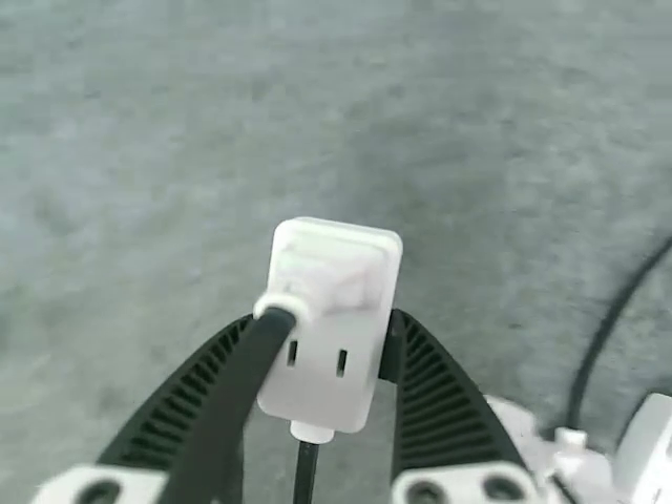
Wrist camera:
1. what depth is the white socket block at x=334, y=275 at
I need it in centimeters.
11.8 centimeters
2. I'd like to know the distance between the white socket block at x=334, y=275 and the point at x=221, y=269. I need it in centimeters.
9.4 centimeters
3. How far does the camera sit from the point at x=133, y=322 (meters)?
0.196 meters
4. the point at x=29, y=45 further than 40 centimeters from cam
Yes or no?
No
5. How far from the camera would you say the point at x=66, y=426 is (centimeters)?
19.2 centimeters
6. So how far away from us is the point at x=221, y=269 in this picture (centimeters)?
20.0 centimeters
